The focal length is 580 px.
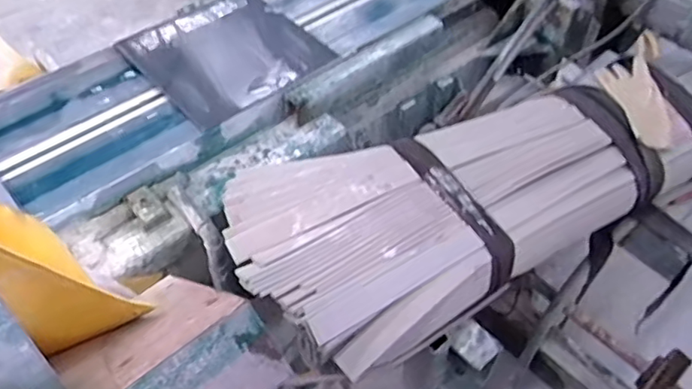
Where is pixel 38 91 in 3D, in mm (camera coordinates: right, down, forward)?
(-521, -174, 984)

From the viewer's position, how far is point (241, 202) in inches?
33.59

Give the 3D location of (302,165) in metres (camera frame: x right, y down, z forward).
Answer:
(-0.067, -0.044, 0.897)

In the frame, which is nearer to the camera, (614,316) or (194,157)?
(194,157)

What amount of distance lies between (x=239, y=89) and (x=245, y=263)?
1.143 feet

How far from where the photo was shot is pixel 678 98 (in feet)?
3.769

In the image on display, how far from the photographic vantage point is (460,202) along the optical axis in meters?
0.860

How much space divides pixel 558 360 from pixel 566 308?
0.133 m

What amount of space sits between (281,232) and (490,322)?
70.6cm

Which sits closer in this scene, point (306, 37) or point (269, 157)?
point (269, 157)

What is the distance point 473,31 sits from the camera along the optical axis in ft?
4.570

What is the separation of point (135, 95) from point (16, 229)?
508 millimetres

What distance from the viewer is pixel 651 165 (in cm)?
104.5

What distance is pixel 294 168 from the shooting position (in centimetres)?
89.4

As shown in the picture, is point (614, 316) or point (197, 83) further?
point (614, 316)

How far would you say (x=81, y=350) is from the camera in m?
0.595

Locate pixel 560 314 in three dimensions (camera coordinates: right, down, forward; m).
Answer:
(0.474, 0.266, 1.268)

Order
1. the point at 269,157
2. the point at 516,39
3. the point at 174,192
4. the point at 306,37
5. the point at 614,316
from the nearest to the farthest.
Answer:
the point at 174,192
the point at 269,157
the point at 306,37
the point at 516,39
the point at 614,316

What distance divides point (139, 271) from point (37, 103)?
1.171ft

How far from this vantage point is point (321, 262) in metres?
0.786

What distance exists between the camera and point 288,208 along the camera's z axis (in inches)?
32.90

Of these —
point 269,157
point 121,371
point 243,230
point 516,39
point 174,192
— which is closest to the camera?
point 121,371

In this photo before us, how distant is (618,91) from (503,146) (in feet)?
0.906
